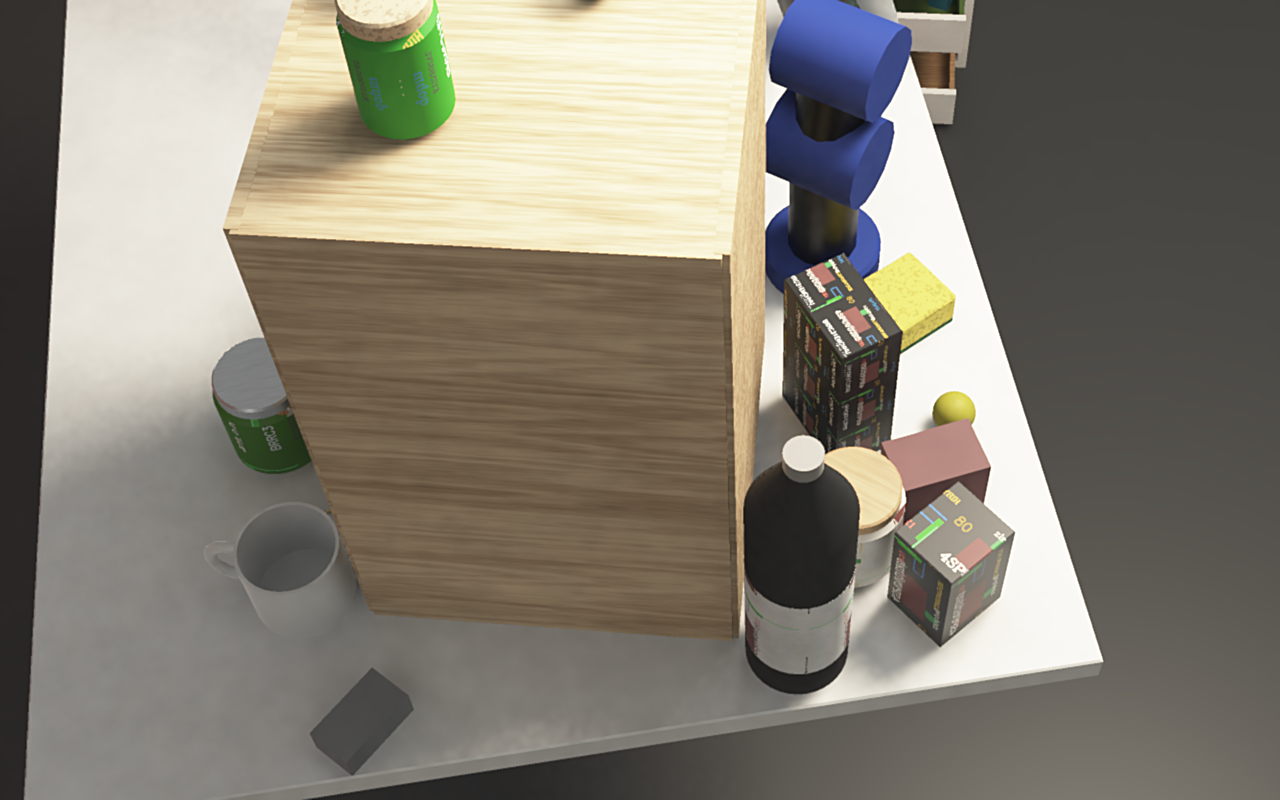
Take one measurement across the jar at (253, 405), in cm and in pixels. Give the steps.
Physical span ≈ 12.5 cm
Endpoints: (231, 348), (279, 473)
Span in the image = √((279 - 231)² + (473 - 348)²) = 134 px
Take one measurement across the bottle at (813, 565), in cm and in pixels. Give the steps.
Physical span ≈ 8.5 cm
Endpoints: (744, 565), (855, 565)
Span in the image = 855 - 744 = 111 px
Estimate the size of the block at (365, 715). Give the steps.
Physical span ≈ 7.9 cm
Endpoints: (329, 756), (394, 685)
Span in the image = √((394 - 329)² + (756 - 685)²) = 96 px
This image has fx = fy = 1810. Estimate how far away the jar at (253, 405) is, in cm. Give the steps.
Depth = focal length × physical span / span in the image = 1810 × 12.5 / 134 = 168.8 cm
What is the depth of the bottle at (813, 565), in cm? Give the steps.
Depth = focal length × physical span / span in the image = 1810 × 8.5 / 111 = 138.6 cm
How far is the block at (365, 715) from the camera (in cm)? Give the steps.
Depth = focal length × physical span / span in the image = 1810 × 7.9 / 96 = 148.9 cm
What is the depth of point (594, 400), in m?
1.269
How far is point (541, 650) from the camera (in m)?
1.562
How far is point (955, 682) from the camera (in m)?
1.525
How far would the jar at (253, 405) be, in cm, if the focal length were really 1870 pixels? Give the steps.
Depth = focal length × physical span / span in the image = 1870 × 12.5 / 134 = 174.4 cm
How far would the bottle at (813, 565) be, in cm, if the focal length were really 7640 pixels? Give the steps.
Depth = focal length × physical span / span in the image = 7640 × 8.5 / 111 = 585.0 cm
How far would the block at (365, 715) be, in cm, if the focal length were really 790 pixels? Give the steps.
Depth = focal length × physical span / span in the image = 790 × 7.9 / 96 = 65.0 cm
